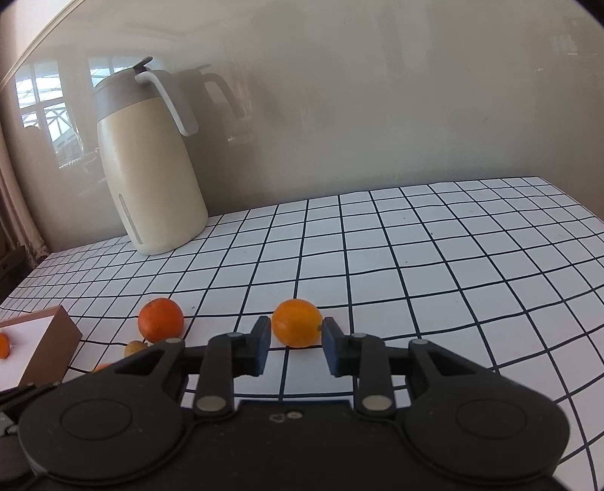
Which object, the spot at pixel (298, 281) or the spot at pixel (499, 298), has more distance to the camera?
Of the spot at pixel (298, 281) and the spot at pixel (499, 298), the more remote from the camera is the spot at pixel (298, 281).

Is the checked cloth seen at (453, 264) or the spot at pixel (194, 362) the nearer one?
Of the checked cloth seen at (453, 264) and the spot at pixel (194, 362), nearest the camera position is the spot at pixel (194, 362).

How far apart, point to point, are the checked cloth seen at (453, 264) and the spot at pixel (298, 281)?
In the real scene, the checked cloth seen at (453, 264) and the spot at pixel (298, 281) are separated by 14.7 centimeters, point to point.

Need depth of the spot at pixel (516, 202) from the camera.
The distance between the camera and the spot at pixel (516, 202) comes out to 29.4 centimeters.

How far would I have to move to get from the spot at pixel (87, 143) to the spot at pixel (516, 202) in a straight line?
From the spot at pixel (87, 143) to the spot at pixel (516, 202) it is 76.2 centimeters.

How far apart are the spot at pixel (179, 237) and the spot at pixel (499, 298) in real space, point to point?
The direct distance between the spot at pixel (179, 237) and the spot at pixel (499, 298) works out to 38.6 centimeters.

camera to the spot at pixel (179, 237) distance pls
In camera coordinates, the spot at pixel (179, 237) has a depth of 37.6 centimeters.

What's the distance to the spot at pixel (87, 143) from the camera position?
The estimated depth of the spot at pixel (87, 143) from the camera is 43.0 centimeters.

